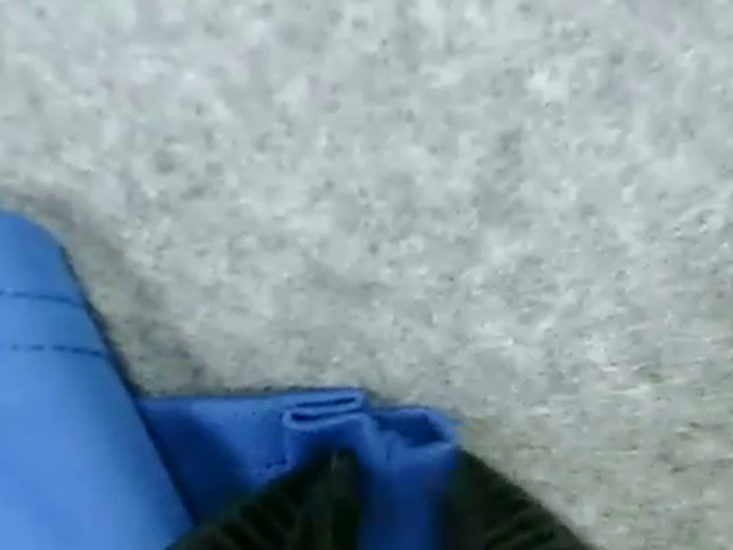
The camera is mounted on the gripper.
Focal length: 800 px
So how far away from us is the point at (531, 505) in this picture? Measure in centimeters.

10.6

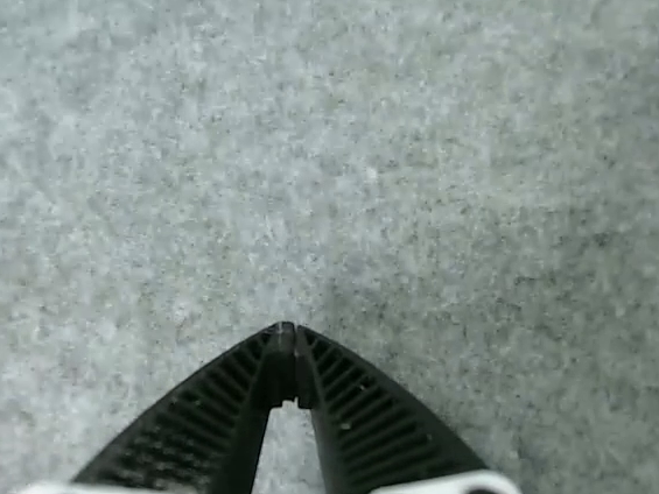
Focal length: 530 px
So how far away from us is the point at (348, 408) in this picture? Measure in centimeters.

9.7

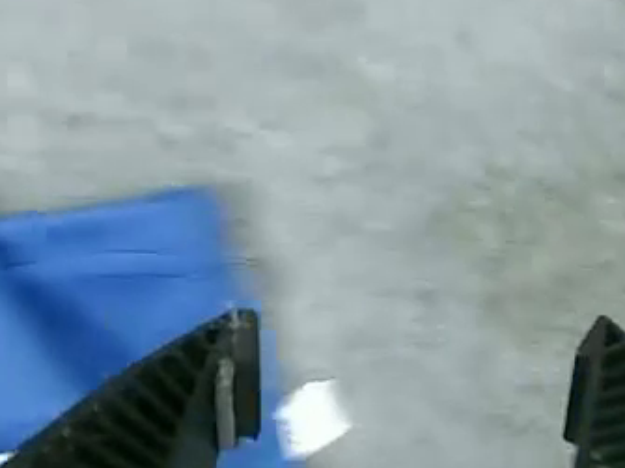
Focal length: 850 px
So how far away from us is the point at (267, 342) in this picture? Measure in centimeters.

20.4

